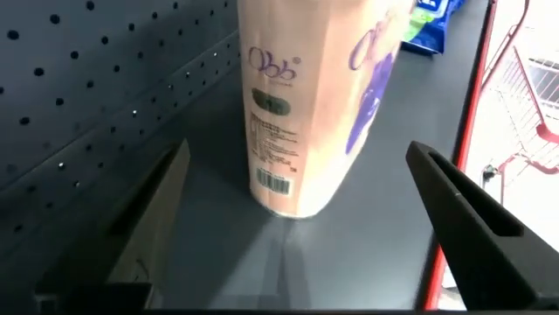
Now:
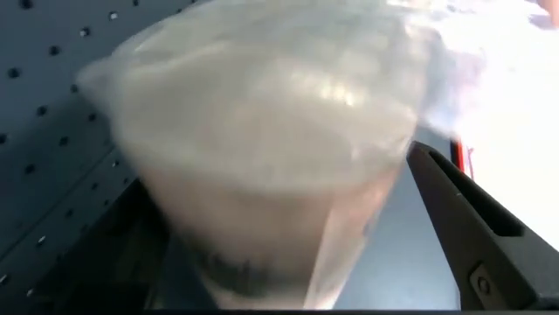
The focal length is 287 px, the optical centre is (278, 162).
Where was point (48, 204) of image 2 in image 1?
[143, 87]
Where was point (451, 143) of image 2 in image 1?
[464, 110]
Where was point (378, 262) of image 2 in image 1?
[377, 182]
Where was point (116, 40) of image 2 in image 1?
out of view
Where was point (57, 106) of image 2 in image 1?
[161, 16]
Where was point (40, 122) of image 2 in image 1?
[150, 24]
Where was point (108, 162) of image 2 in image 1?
[182, 72]
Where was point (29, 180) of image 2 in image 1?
[137, 65]
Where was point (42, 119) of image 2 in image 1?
[152, 23]
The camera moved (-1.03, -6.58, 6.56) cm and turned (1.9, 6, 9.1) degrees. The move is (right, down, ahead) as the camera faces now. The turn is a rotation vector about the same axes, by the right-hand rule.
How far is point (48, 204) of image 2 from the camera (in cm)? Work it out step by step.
In image 1: (143, 87)
Lens distortion: small
Without the rotation = (143, 87) rotated by (-1.9, -6, -9.1) degrees = (95, 119)
Disparity in y = 119 − 204 = -85 px
Pixels from centre = 119 − 162 = -43 px
Depth = (focal length × move down − pixels from centre × move ahead) / disparity = (287 × (-6.58) − (-43) × 6.56) / (-85) = (-1888.46 − (-282.08)) / (-85) = -1606.38 / (-85) = 18.9 cm
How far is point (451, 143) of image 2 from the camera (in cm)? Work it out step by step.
In image 1: (464, 110)
Lens distortion: small
Without the rotation = (464, 110) rotated by (-1.9, -6, -9.1) degrees = (414, 98)
Disparity in y = 98 − 143 = -45 px
Pixels from centre = 98 − 162 = -64 px
Depth = (focal length × move down − pixels from centre × move ahead) / disparity = (287 × (-6.58) − (-64) × 6.56) / (-45) = (-1888.46 − (-419.84)) / (-45) = -1468.62 / (-45) = 32.6 cm
